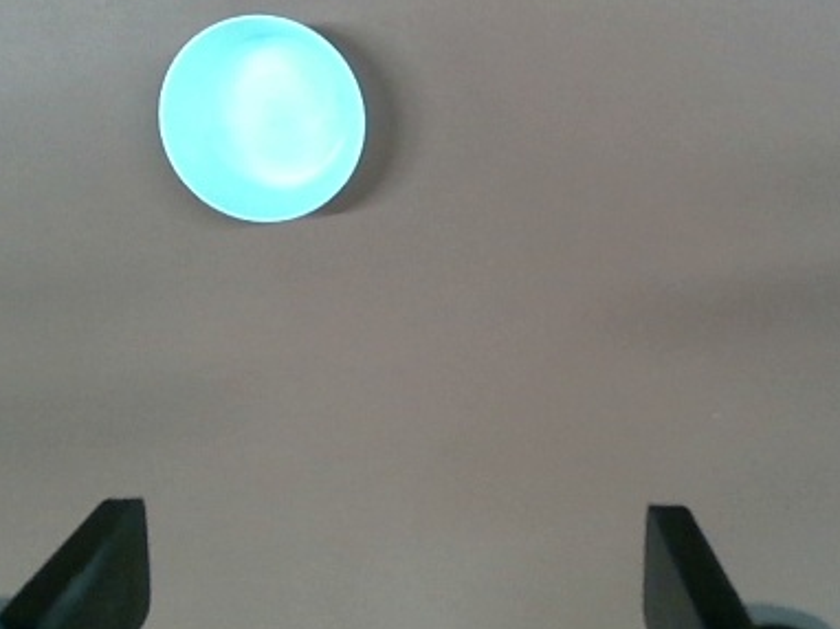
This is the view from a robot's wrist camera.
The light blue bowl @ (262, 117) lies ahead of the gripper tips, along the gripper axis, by 378 mm.
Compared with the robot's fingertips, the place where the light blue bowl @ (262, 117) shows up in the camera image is higher.
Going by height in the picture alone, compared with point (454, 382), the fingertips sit lower.
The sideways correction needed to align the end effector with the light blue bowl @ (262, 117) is 109 mm left.
